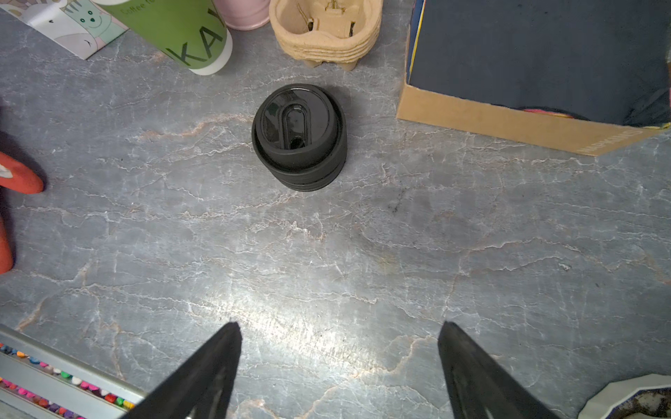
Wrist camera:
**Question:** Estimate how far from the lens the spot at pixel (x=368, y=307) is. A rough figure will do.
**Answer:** 237 millimeters

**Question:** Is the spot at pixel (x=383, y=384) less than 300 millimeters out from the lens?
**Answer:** Yes

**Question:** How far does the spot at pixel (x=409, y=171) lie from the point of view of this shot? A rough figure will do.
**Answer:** 252 millimeters

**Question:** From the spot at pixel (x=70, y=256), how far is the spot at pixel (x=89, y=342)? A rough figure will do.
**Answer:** 95 millimeters

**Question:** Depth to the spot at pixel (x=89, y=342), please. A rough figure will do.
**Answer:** 256 millimeters

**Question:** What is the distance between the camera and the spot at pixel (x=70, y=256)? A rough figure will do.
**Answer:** 273 millimeters

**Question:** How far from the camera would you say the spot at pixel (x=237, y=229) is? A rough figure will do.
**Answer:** 260 millimeters

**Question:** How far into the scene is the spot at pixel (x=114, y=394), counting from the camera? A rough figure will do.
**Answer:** 246 millimeters

